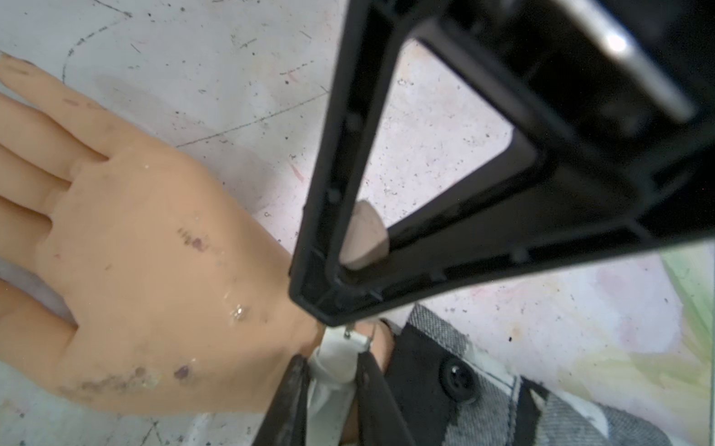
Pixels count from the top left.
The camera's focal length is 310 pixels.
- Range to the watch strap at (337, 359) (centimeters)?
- 9.4 cm
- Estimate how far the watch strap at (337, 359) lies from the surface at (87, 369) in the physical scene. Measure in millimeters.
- 77 mm
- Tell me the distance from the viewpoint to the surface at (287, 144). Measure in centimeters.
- 15.5 cm
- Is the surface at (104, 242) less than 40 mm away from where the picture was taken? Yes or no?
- No
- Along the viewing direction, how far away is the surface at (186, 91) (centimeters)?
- 14.4 cm
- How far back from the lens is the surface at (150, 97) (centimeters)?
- 13.9 cm
